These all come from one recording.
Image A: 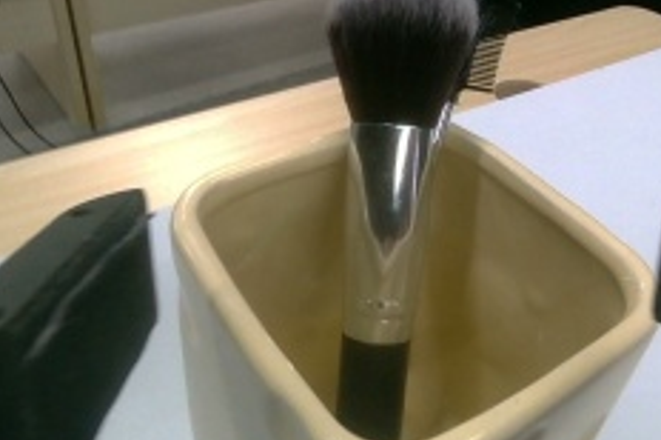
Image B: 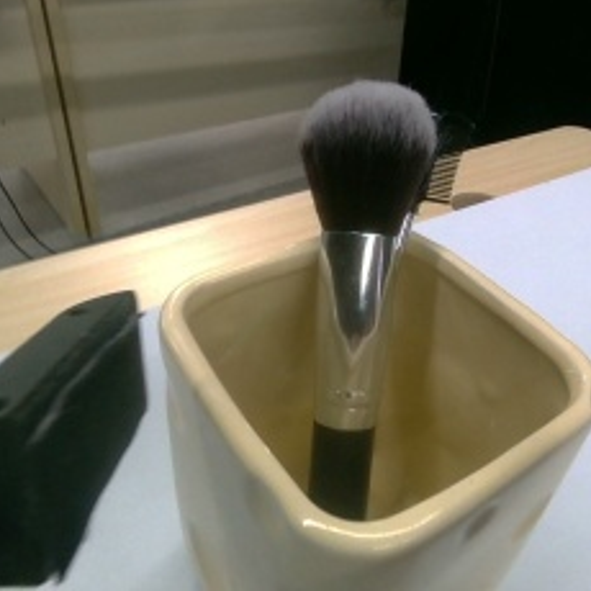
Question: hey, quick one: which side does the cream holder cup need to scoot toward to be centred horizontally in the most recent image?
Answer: left

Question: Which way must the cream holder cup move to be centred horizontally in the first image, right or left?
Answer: left

